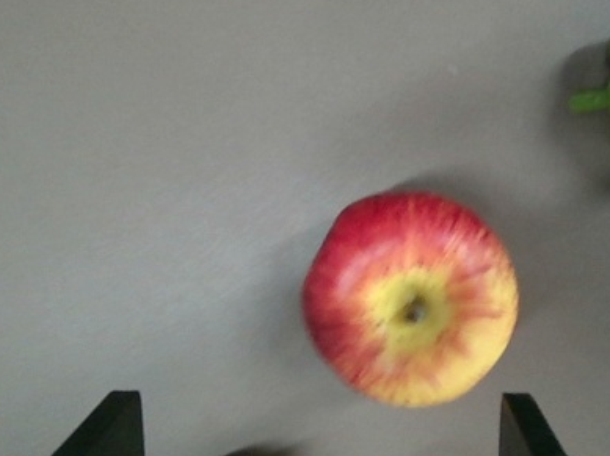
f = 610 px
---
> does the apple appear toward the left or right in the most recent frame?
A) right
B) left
A)
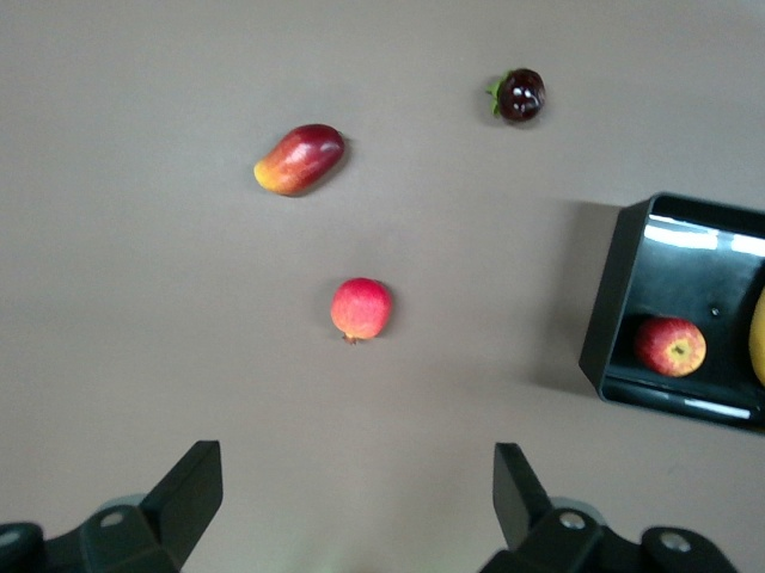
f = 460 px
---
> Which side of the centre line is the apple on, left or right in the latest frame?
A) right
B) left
A)
